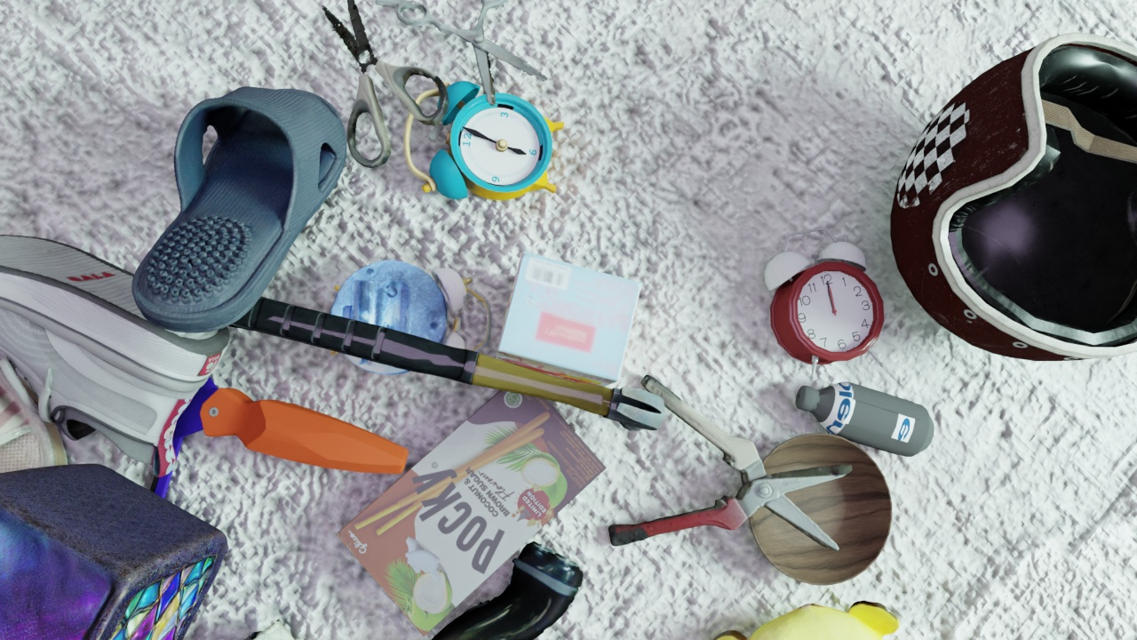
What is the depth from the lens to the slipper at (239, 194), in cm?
57.3
